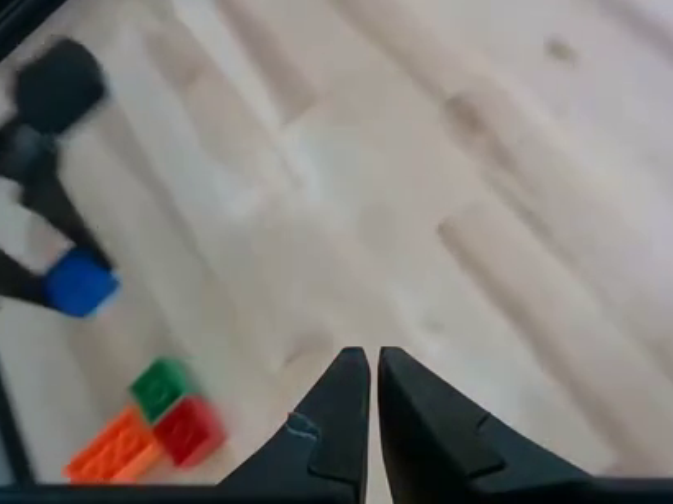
distance camera to the red block near (189, 429):
0.32 m
the red block near (189, 429) - width:
0.03 m
camera range to the orange block near (123, 452):
0.33 m
viewer distance to the small green block near (160, 386):
0.34 m
